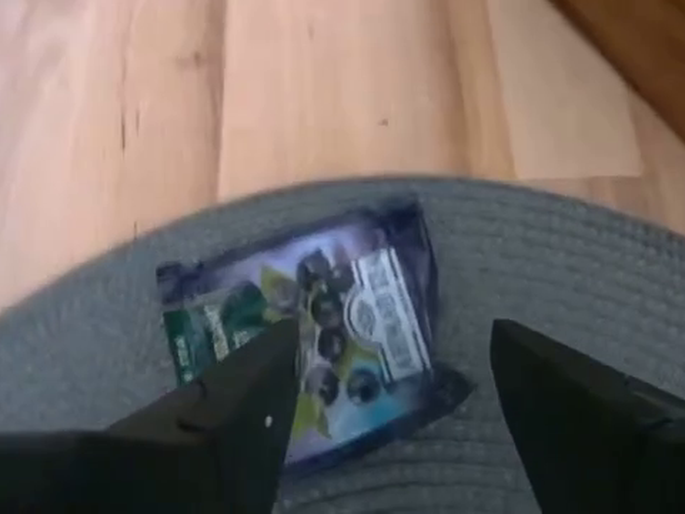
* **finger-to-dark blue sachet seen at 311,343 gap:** 2.3 centimetres
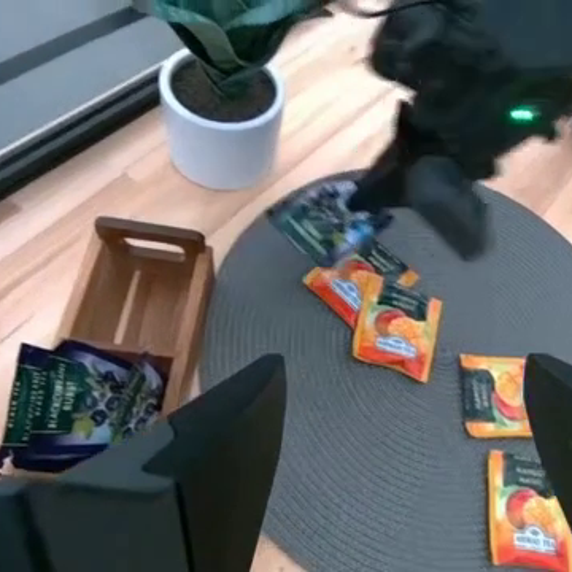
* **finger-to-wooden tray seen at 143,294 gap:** 31.2 centimetres
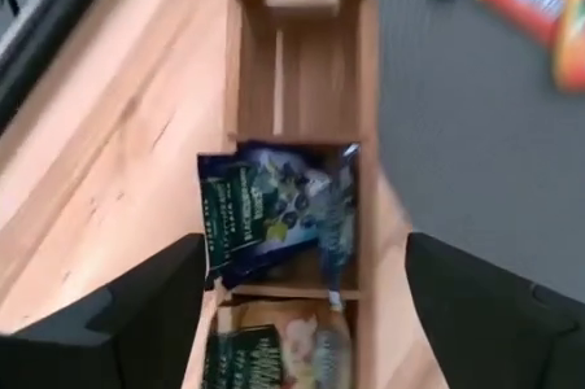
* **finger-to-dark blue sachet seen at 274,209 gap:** 9.9 centimetres
